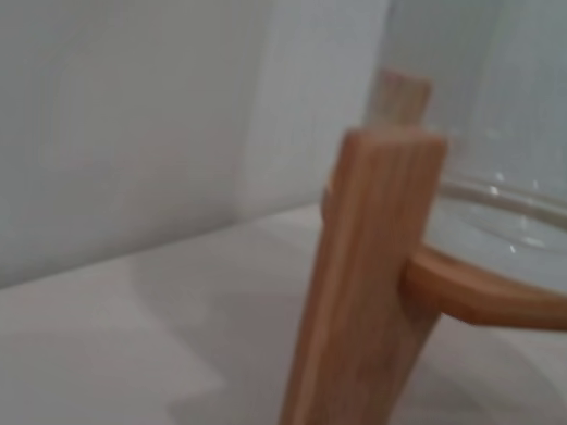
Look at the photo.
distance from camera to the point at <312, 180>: 506 mm.
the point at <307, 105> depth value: 472 mm.
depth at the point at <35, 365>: 289 mm.
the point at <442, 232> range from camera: 225 mm.
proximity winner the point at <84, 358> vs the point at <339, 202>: The point at <339, 202>.
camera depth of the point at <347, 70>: 487 mm.
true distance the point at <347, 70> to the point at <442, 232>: 286 mm.
